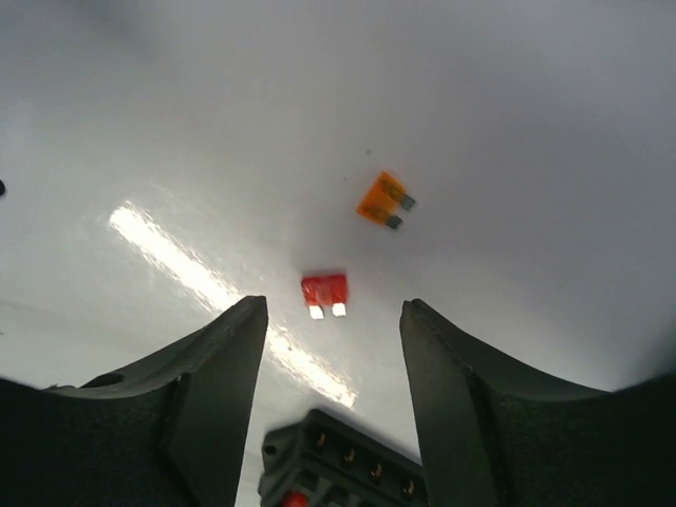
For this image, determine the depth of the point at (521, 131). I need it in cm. 15.7 centimeters
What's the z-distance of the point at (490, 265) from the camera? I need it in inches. 6.8 inches
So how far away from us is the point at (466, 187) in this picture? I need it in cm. 16.4 centimeters
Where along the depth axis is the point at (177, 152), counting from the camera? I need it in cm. 16.3 centimeters
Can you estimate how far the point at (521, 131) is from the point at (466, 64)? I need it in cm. 3.3 centimeters
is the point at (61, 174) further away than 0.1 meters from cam yes
